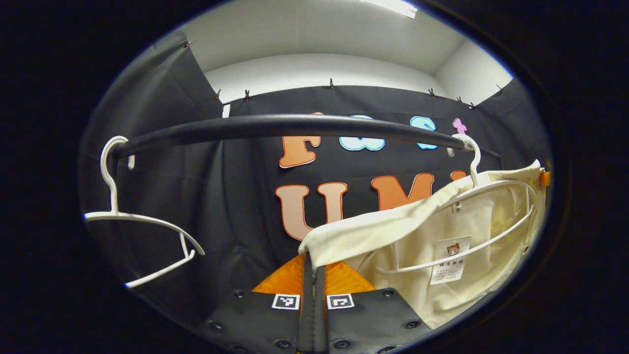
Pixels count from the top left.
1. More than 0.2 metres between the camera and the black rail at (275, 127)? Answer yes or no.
No.
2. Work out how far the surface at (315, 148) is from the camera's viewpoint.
Roughly 79.7 centimetres.
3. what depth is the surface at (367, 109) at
Roughly 83.3 centimetres.
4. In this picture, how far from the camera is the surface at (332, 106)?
Roughly 86.0 centimetres.
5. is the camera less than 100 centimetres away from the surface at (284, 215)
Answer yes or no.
Yes.
